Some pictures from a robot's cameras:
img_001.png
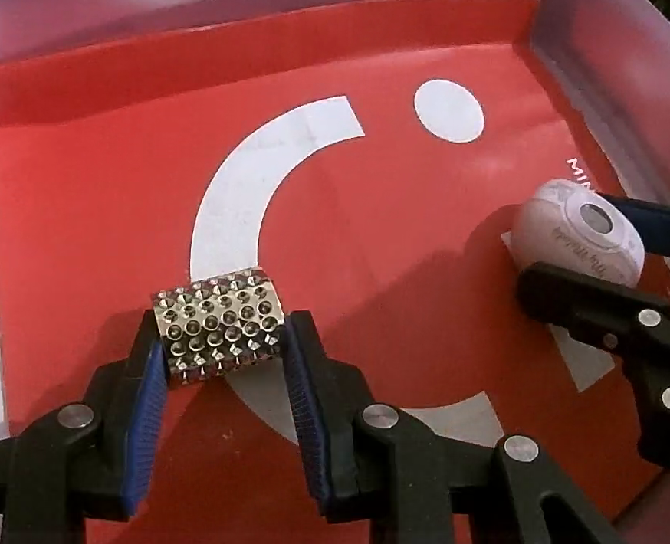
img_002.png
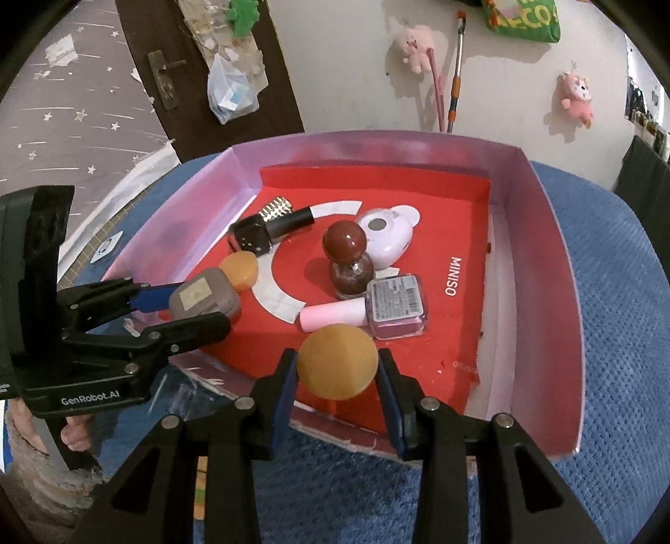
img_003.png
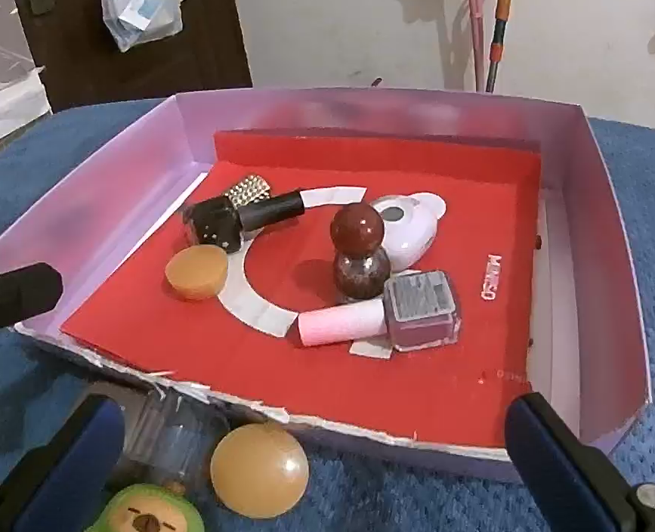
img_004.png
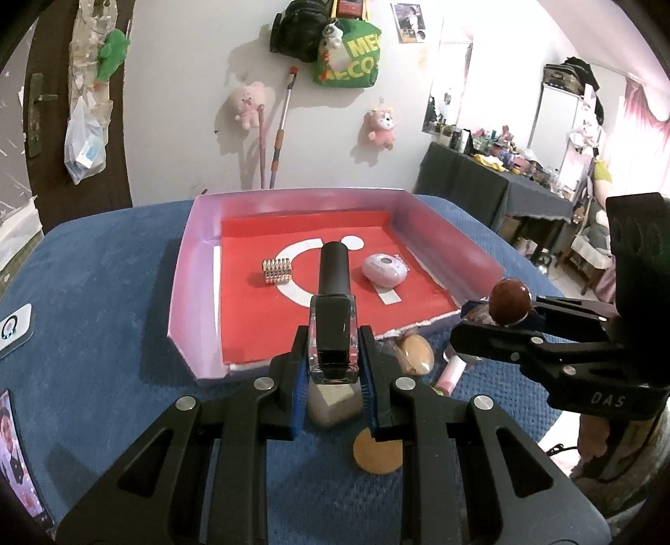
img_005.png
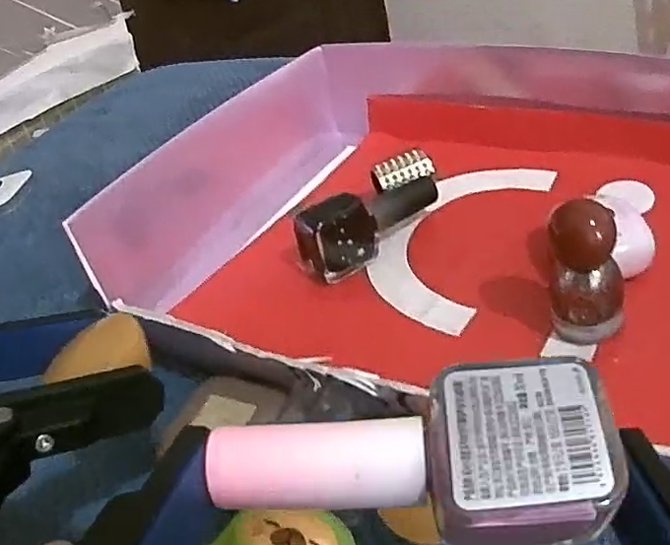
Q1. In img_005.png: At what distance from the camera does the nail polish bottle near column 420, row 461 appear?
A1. Around 10.2 cm.

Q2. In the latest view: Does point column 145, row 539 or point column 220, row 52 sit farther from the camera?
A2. Point column 220, row 52 sits farther back.

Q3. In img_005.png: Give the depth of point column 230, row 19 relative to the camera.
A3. 109.5 cm from the camera.

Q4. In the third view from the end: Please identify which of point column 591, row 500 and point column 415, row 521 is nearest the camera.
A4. That would be point column 591, row 500.

